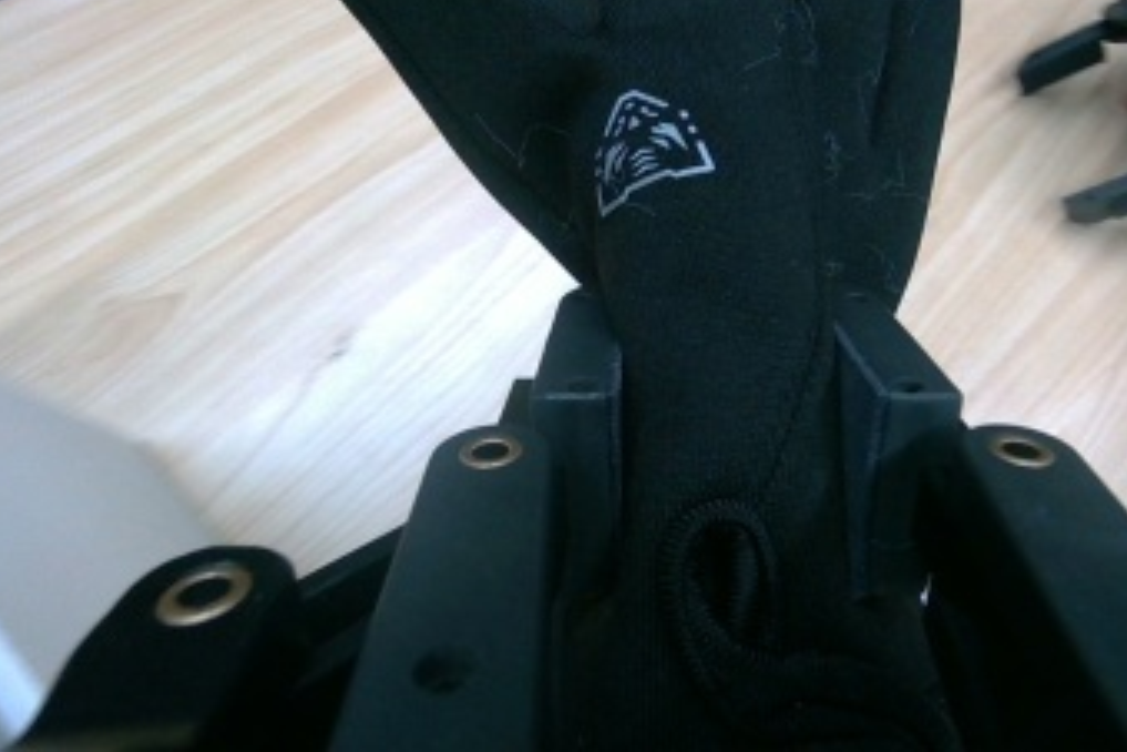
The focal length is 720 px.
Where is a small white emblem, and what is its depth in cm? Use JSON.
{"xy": [649, 151], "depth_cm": 9.7}
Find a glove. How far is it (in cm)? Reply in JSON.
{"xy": [709, 287], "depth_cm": 9.4}
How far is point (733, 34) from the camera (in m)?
0.098
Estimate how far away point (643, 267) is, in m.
0.096
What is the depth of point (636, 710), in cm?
8.3
